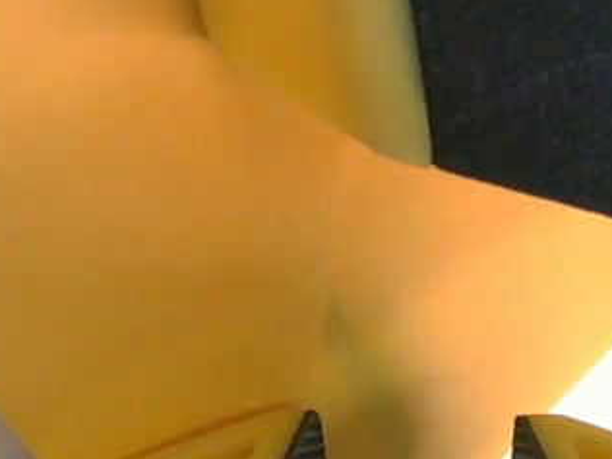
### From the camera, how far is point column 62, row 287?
I'd say 9 cm.

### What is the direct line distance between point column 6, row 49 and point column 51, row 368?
Looks like 3 cm.

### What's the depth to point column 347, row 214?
10 cm.

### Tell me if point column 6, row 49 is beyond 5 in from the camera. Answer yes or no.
no

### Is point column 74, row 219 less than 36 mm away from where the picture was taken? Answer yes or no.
no

